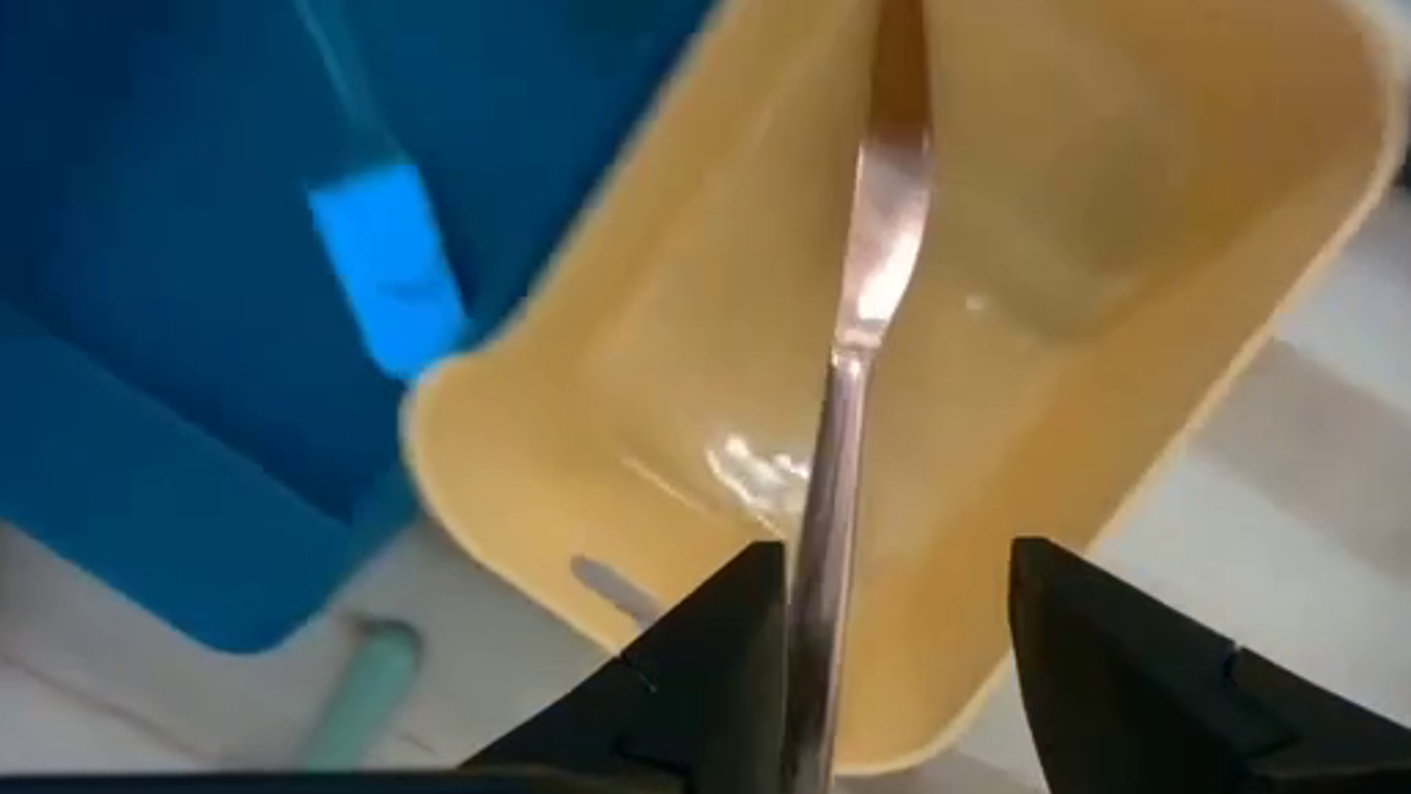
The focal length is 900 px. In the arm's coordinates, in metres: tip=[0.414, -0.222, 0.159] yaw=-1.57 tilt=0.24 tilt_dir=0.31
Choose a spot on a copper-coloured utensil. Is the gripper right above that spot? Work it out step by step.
Copper-coloured utensil: pixel (849, 416)
Going straight down, the gripper lands at: (906, 424)
Error right in the image ≈ -0.014 m
Error up in the image ≈ 0.008 m
Image right, in the arm's axes = (cos(yaw), sin(yaw)) = (cos(-1.57), sin(-1.57)) = (0.001, -1.000)
Image up, in the arm's axes = (-sin(yaw), cos(yaw)) = (1.000, 0.001)
Move = error right × image right + error up × image up = -0.014 × (0.001, -1.000) + 0.008 × (1.000, 0.001) = (0.008, 0.014) m
Goal = tip + move = (0.414, -0.222) + (0.008, 0.014) = (0.422, -0.208) m
Length of the move = √(0.008² + 0.014²) = 0.016 m
Lined up (within 0.02 m)? 0.016 < 0.02, so yes
